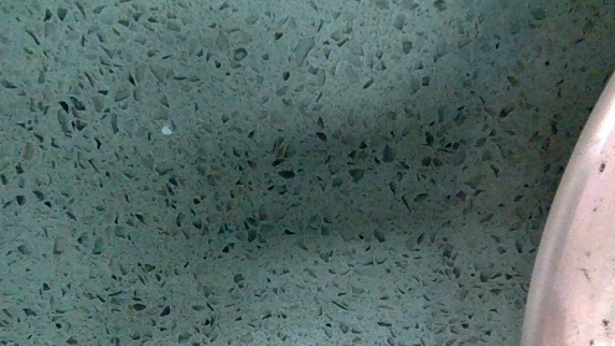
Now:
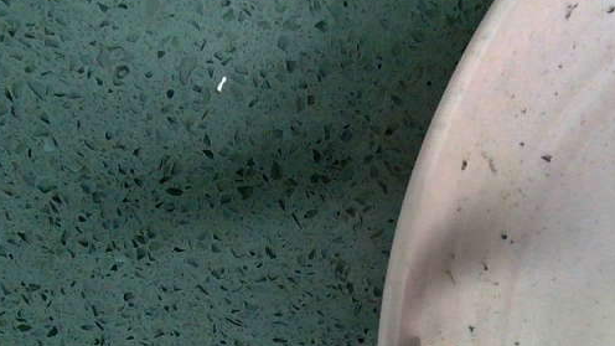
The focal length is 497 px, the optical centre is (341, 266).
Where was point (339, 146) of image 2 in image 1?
[452, 129]
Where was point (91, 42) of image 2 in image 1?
[211, 25]
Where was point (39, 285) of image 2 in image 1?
[154, 266]
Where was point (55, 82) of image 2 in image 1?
[175, 65]
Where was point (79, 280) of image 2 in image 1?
[192, 262]
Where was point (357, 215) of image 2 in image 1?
[468, 199]
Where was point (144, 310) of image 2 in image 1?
[253, 292]
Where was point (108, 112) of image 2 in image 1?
[225, 94]
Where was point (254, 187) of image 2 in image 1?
[366, 170]
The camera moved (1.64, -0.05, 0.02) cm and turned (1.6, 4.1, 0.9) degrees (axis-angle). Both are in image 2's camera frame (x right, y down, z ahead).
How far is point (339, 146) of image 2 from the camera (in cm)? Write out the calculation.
In image 1: (452, 129)
Lens distortion: small
With the camera's turn undone = (452, 129) rotated by (-1.6, -4.1, -0.9) degrees = (413, 144)
Shift in x = 413 - 339 = 74 px
Pixels from centre = 413 - 341 = 72 px
Depth = (focal length * move right - pixels from centre * move ahead) / shift = (497 * 1.64 - 72 * 0.02) / 74 = (815.08 - 1.44) / 74 = 813.64 / 74 = 11.0 cm
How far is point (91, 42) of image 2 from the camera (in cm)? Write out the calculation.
In image 1: (211, 25)
Lens distortion: small
With the camera's turn undone = (211, 25) rotated by (-1.6, -4.1, -0.9) degrees = (170, 39)
Shift in x = 170 - 91 = 79 px
Pixels from centre = 170 - 341 = -171 px
Depth = (focal length * move right - pixels from centre * move ahead) / shift = (497 * 1.64 - (-171) * 0.02) / 79 = (815.08 - (-3.42)) / 79 = 818.5 / 79 = 10.4 cm
